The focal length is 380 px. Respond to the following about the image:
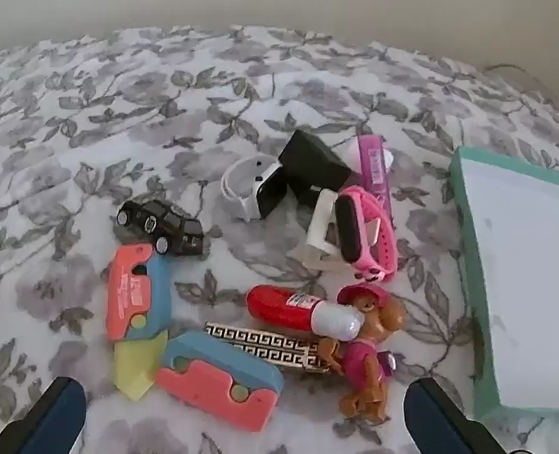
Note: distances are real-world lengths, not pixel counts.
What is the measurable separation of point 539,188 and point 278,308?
1.030 feet

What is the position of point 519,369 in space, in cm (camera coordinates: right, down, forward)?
(18.1, 9.7, 22.4)

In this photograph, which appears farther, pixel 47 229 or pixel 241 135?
pixel 241 135

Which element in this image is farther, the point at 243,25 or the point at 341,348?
the point at 243,25

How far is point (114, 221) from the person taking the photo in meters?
0.296

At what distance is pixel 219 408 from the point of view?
0.194 meters

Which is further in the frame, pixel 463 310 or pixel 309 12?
pixel 309 12

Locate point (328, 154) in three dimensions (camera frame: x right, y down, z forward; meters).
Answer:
(0.039, -0.057, 0.290)

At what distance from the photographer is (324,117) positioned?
38.4 centimetres

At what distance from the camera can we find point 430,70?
476 millimetres

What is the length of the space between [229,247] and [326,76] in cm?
26.9

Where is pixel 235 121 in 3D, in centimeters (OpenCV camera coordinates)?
(-4.3, -10.8, 37.5)

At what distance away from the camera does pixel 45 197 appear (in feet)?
1.026

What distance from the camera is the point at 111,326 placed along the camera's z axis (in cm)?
21.8

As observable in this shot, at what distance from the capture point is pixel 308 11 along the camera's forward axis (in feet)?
1.740

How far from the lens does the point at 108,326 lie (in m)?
0.220

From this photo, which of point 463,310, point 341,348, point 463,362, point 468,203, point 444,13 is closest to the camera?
point 341,348

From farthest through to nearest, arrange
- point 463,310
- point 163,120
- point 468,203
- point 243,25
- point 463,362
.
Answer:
point 243,25
point 163,120
point 468,203
point 463,310
point 463,362

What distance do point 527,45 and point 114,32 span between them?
2.293 ft

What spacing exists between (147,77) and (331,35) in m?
0.280

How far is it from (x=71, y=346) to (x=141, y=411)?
2.87 inches

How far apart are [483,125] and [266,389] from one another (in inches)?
15.45

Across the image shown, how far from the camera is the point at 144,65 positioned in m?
0.468
